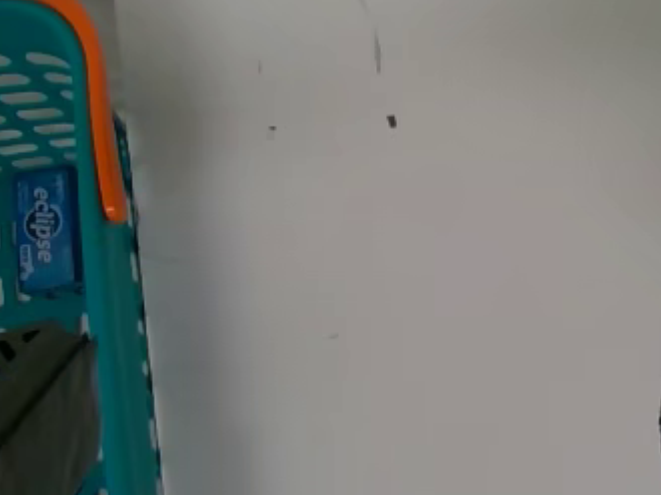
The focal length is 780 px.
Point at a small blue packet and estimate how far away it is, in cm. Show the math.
Location: (49, 229)
Opposite edges: (43, 170), (51, 294)
Span in pixels = √((51 − 43)² + (294 − 170)²) = 124 px
Real span ≈ 8.0 cm
Distance from the camera = focal length × real span ÷ span in pixels = 780 × 8.0 ÷ 124 = 50.3 cm
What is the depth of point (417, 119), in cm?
37.9
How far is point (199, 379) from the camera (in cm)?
35.9
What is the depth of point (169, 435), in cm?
35.5
